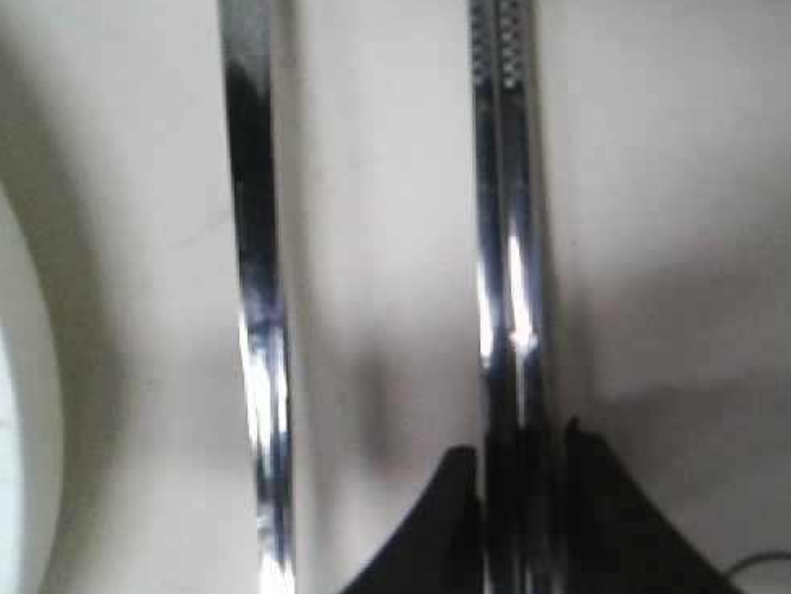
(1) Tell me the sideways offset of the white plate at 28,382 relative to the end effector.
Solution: left 7.7 cm
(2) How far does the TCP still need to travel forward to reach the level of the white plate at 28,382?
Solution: 1.1 cm
